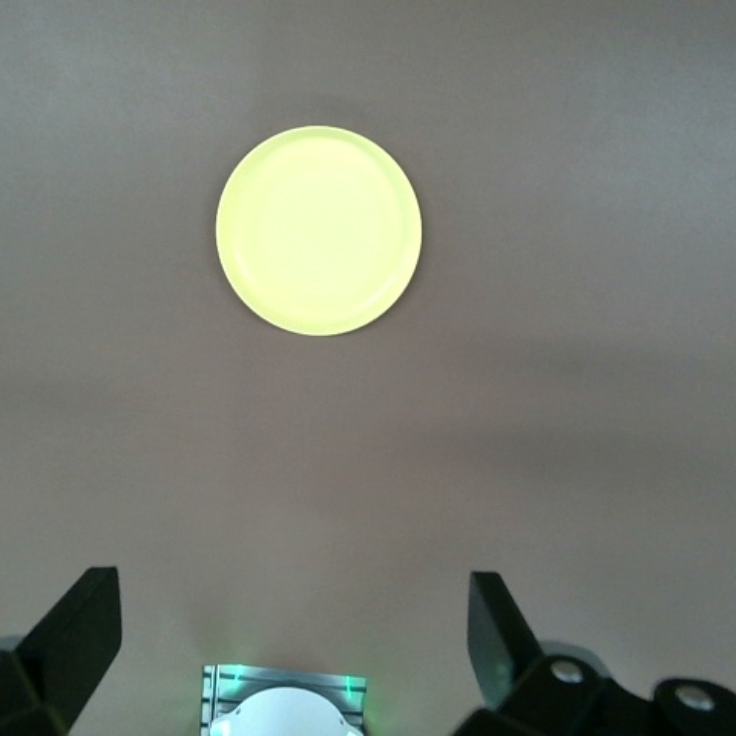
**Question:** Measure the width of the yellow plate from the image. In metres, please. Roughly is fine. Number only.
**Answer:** 0.19

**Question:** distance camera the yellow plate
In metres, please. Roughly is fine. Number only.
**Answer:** 0.54

